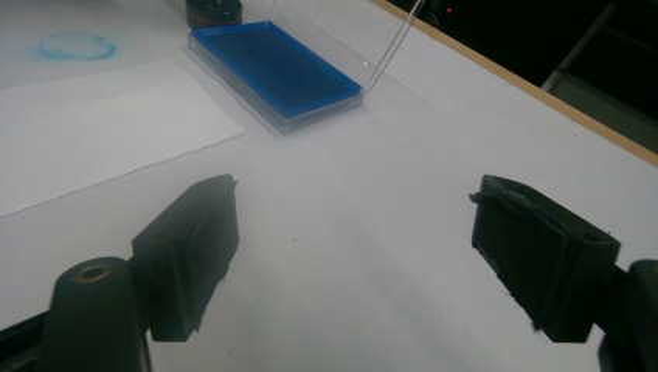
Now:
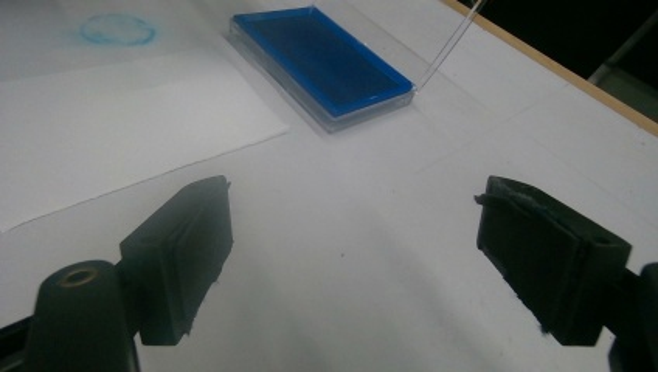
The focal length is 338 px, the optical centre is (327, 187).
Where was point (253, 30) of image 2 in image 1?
[211, 43]
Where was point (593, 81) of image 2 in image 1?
[547, 86]
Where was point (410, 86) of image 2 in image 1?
[359, 88]
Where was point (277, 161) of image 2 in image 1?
[233, 160]
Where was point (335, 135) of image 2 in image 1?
[289, 135]
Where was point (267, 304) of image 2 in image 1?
[222, 286]
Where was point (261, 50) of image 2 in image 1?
[218, 61]
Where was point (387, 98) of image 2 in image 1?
[337, 100]
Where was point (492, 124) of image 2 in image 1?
[438, 122]
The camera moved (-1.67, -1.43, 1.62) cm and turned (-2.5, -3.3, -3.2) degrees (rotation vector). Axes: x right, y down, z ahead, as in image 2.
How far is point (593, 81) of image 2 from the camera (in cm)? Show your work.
In image 1: (547, 86)
Lens distortion: small
With the camera's turn undone = (547, 86) rotated by (2.5, 3.3, 3.2) degrees = (585, 79)
Parallax in x = 585 - 593 = -8 px, too small to triangulate
Depth ~ 139.8 cm
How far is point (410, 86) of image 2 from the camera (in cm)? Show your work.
In image 1: (359, 88)
Lens distortion: small
With the camera's turn undone = (359, 88) rotated by (2.5, 3.3, 3.2) degrees = (385, 73)
Parallax in x = 385 - 410 = -25 px
Pixels from centre = 385 - 327 = 58 px
Depth = (focal length * move right - pixels from centre * move ahead) / parallax = (338 * (-1.67) - 58 * 1.62) / (-25) = (-564.46 - 93.96) / (-25) = -658.42 / (-25) = 26.3 cm
